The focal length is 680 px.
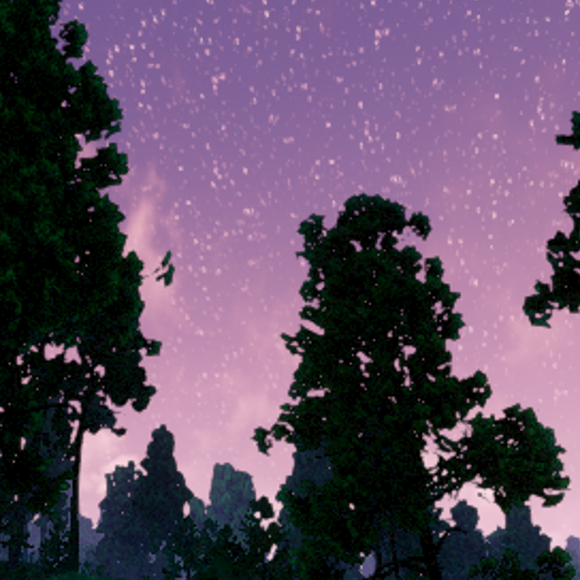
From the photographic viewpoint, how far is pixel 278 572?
6487 cm

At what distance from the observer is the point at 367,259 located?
2384cm

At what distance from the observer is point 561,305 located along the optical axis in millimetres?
37774

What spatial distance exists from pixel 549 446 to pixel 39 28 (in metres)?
18.2

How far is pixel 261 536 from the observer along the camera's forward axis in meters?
63.4

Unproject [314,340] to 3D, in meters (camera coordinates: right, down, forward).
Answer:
(0.65, 1.82, 23.55)

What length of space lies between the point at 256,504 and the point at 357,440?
161 ft

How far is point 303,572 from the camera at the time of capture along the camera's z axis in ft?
66.8

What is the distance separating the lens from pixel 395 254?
81.6 ft

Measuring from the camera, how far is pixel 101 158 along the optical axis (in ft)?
59.4

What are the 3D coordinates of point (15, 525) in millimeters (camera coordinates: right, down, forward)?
(-31463, 27073, 71306)

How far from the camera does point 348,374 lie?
2151 centimetres

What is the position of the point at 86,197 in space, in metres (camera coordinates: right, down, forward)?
(-5.15, -2.26, 16.86)

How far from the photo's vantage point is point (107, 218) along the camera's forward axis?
16.7 metres
